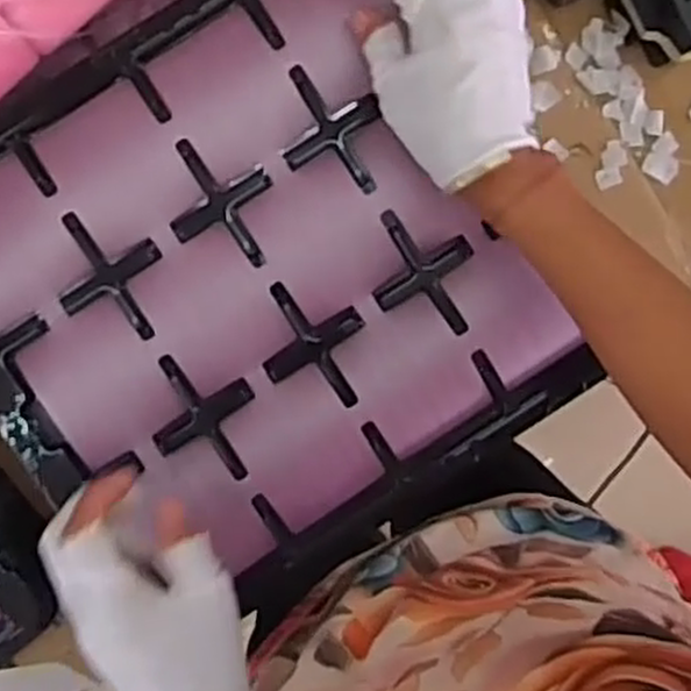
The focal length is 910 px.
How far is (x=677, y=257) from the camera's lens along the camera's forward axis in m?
0.725

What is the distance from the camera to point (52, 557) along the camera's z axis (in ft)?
1.480

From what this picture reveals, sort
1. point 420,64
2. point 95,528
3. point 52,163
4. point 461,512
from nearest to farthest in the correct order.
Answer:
point 95,528
point 420,64
point 52,163
point 461,512

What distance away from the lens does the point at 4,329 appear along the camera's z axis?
554mm

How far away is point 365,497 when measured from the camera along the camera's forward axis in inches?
23.28

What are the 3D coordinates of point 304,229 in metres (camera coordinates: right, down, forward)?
(-0.026, -0.073, 0.569)

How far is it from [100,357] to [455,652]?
0.288 meters

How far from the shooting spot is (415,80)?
0.493m

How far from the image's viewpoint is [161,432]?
570 mm

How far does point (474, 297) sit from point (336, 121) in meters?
0.139

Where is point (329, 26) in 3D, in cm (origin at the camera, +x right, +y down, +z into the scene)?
(-1.0, -19.6, 55.5)

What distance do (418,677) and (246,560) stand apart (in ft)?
0.668

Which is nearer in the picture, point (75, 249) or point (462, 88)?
point (462, 88)

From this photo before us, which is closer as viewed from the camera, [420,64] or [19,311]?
[420,64]

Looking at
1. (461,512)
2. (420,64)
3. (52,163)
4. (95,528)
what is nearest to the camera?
(95,528)

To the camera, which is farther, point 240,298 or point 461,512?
point 461,512

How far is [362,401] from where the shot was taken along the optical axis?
0.574 meters

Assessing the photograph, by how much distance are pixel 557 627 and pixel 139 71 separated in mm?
391

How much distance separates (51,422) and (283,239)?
0.603ft

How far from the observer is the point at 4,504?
0.626 m

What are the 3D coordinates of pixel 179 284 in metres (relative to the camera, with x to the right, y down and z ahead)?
(-0.103, -0.038, 0.564)

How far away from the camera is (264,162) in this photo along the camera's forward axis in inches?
22.08

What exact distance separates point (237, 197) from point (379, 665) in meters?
0.288
